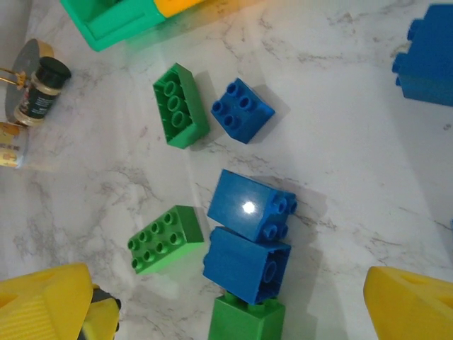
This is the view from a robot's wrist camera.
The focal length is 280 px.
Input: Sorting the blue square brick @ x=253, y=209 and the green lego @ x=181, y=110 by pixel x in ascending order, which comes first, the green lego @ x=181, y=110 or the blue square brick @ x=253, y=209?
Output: the green lego
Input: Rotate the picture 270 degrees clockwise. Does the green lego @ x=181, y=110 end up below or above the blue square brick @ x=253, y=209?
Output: below
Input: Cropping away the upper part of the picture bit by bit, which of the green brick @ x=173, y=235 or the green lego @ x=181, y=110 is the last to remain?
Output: the green brick
